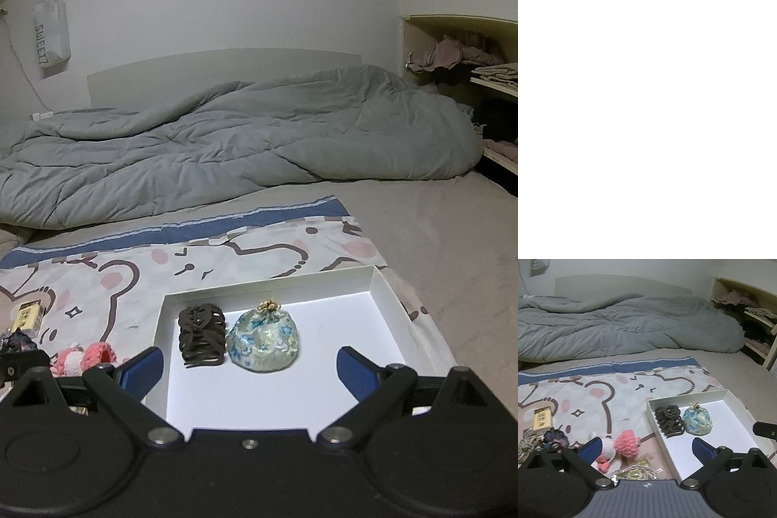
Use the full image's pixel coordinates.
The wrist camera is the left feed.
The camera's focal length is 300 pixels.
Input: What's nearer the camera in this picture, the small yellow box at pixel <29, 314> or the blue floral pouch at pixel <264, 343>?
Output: the blue floral pouch
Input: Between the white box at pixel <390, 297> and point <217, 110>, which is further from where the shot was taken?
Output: point <217, 110>
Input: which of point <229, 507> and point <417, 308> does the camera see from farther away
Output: point <417, 308>
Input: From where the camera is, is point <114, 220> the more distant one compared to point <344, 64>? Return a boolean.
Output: false
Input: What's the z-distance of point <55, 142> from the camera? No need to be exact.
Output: about 752 mm
